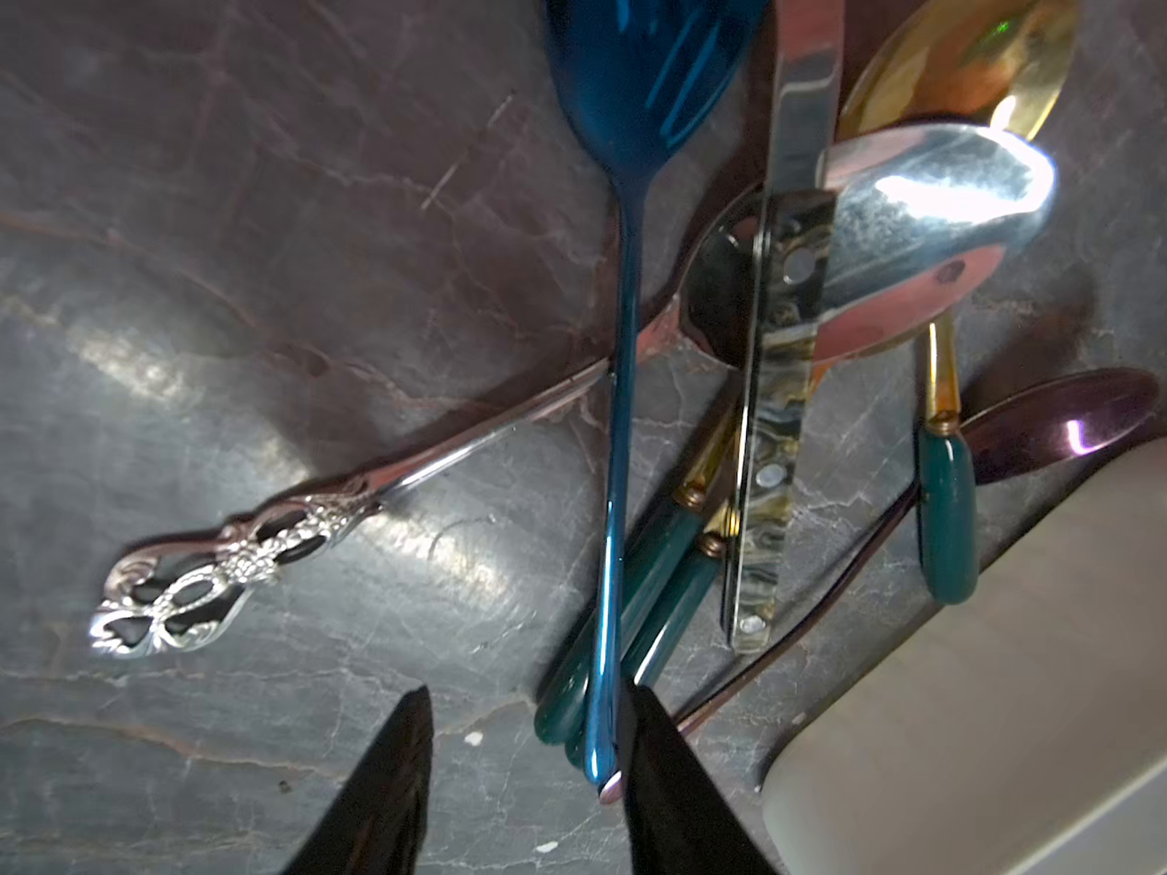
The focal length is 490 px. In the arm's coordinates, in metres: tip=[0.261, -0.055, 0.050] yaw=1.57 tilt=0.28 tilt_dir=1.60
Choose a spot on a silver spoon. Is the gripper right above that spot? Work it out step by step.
Silver spoon: pixel (931, 220)
Going straight down, the gripper lands at: (485, 570)
Error right in the image ≈ 0.084 m
Error up in the image ≈ 0.080 m
Image right, in the arm's axes = (cos(yaw), sin(yaw)) = (cos(1.57), sin(1.57)) = (0.001, 1.000)
Image up, in the arm's axes = (-sin(yaw), cos(yaw)) = (-1.000, 0.001)
Move = error right × image right + error up × image up = 0.084 × (0.001, 1.000) + 0.080 × (-1.000, 0.001) = (-0.080, 0.084) m
New position = tip + move = (0.261, -0.055) + (-0.080, 0.084) = (0.181, 0.029) m
Distance to move = √((-0.080)² + 0.084²) = 0.116 m
Lined up (within 0.02 m)? 0.116 ≥ 0.02, so no
